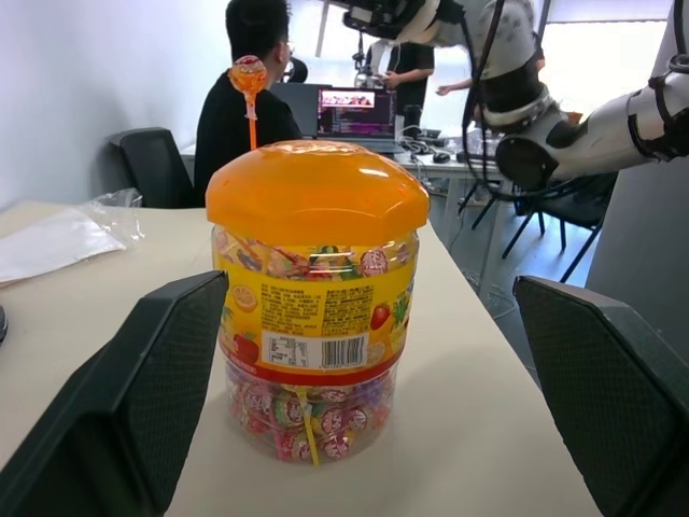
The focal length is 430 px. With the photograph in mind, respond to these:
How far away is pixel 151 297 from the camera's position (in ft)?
0.25

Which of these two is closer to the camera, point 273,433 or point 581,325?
point 581,325

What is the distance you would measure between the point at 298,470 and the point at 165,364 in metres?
0.25

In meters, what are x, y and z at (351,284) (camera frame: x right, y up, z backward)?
(0.004, -0.014, -0.229)

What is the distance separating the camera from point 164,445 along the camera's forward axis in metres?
0.07

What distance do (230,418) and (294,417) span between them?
76mm

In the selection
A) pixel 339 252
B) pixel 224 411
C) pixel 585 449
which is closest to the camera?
pixel 585 449

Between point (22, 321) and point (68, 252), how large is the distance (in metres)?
0.16

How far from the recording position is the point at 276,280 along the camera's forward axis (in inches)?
9.10

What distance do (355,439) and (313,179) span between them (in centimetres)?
17.6

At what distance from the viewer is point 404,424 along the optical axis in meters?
0.32

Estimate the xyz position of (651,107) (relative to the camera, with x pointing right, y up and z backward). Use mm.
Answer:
(250, 124, -339)

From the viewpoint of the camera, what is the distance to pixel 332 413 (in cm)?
26.8

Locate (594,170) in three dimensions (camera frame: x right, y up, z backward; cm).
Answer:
(23.2, 8.3, -39.0)

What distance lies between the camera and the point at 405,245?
245mm

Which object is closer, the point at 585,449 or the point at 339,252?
the point at 585,449

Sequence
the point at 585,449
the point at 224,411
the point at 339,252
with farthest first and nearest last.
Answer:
the point at 224,411, the point at 339,252, the point at 585,449

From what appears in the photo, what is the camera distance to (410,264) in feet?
0.82

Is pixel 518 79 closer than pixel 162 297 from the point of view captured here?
No

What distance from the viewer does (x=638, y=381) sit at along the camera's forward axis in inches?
2.42

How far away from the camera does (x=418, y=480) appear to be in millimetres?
281

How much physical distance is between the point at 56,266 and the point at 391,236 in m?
0.49

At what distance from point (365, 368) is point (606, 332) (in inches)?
7.83
